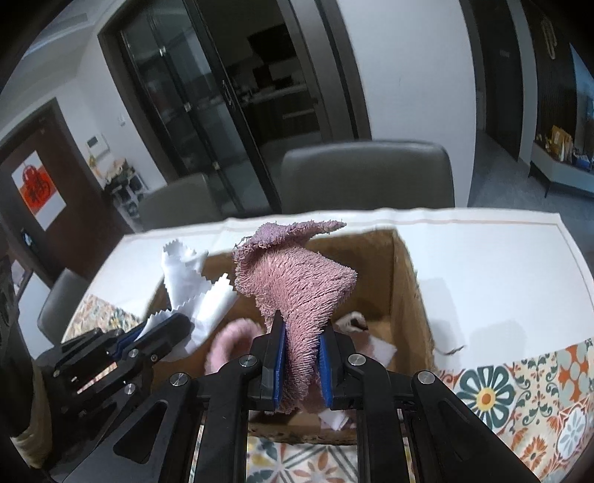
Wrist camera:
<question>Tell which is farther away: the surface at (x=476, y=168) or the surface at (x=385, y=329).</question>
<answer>surface at (x=476, y=168)</answer>
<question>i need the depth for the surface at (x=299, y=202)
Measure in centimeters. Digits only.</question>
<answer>50.2</answer>
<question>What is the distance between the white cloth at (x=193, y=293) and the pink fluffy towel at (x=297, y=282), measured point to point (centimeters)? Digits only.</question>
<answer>8.5</answer>
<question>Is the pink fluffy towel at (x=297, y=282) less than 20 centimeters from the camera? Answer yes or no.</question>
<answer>Yes</answer>
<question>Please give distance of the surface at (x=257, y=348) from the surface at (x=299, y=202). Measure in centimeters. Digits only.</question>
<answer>44.0</answer>
